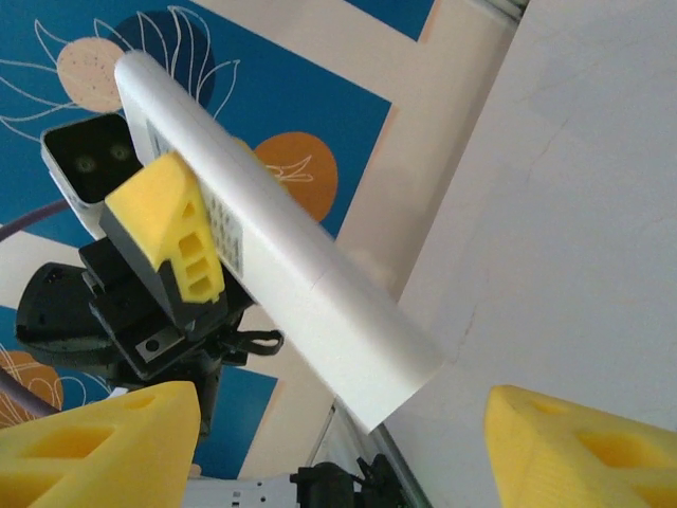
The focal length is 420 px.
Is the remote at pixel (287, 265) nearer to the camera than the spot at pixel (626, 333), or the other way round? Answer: The remote at pixel (287, 265).
